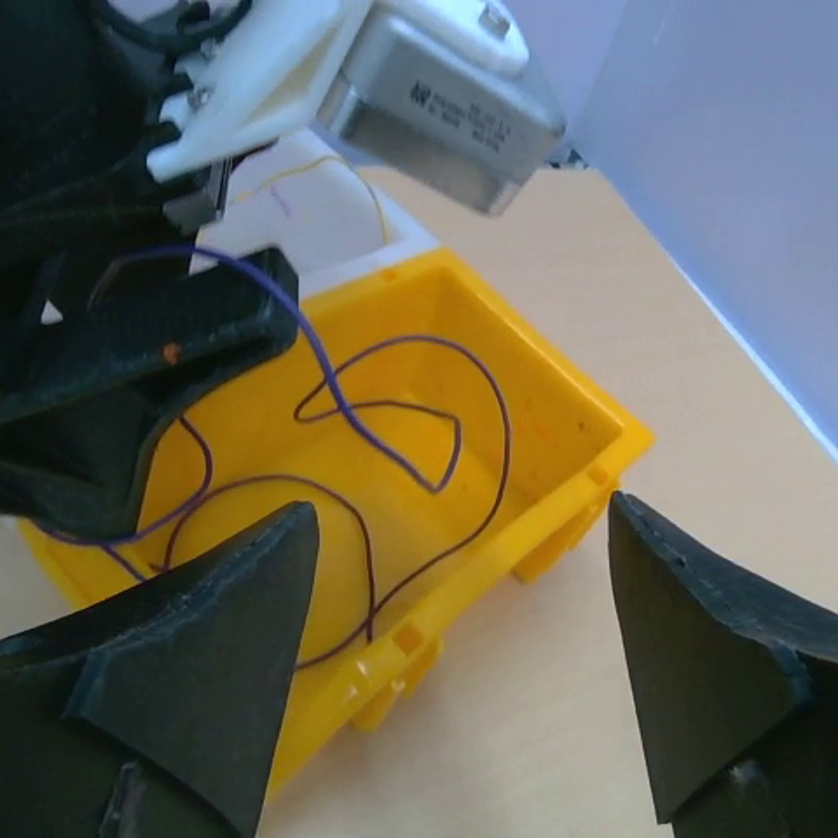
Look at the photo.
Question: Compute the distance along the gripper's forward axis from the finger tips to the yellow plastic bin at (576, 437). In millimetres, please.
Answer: About 82 mm along the axis.

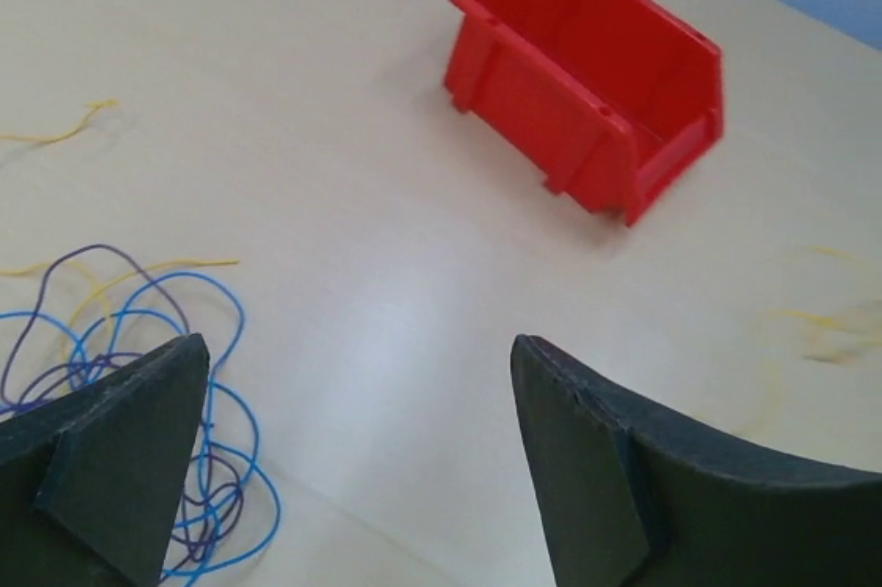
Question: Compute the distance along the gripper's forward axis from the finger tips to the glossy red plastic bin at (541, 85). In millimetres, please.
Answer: About 248 mm along the axis.

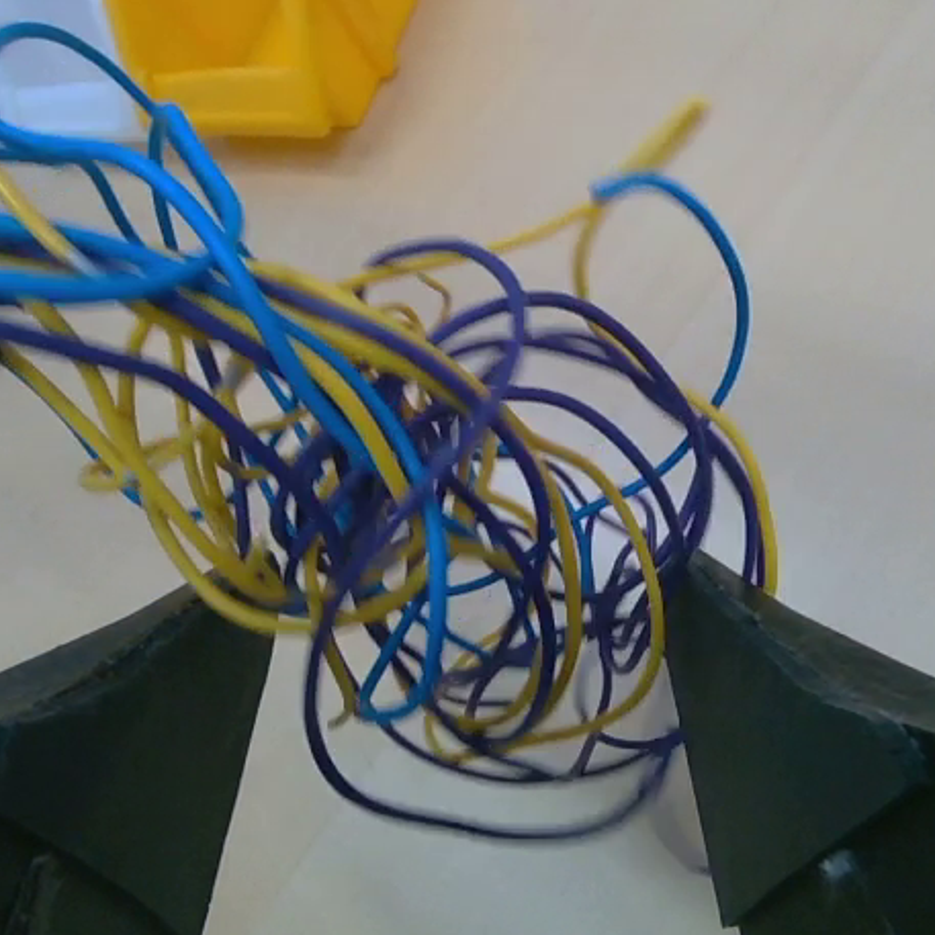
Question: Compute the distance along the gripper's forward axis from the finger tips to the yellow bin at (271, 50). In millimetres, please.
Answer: About 357 mm along the axis.

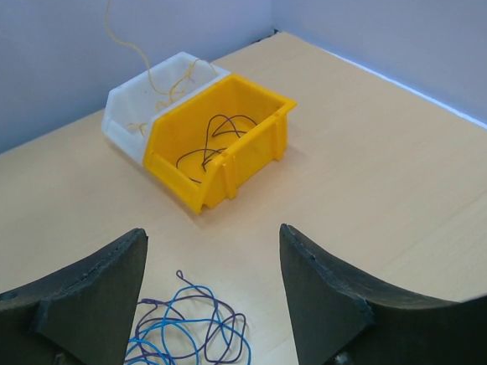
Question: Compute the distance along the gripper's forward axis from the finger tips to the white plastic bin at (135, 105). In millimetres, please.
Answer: About 342 mm along the axis.

